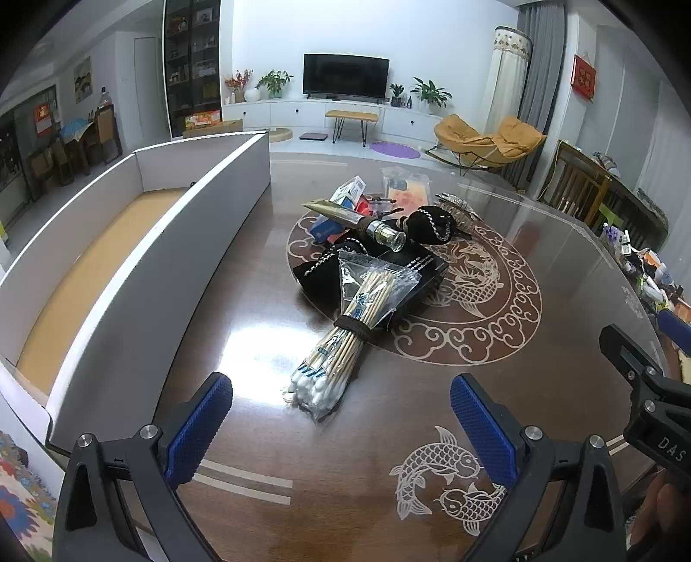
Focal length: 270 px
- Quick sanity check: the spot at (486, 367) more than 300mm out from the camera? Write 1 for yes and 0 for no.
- 0
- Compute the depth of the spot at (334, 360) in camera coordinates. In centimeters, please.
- 20cm
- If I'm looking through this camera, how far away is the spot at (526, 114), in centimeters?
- 159cm
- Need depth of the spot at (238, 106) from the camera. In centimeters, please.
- 220cm
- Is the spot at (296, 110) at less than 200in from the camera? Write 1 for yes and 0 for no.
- 1
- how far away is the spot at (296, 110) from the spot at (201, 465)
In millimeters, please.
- 2944mm
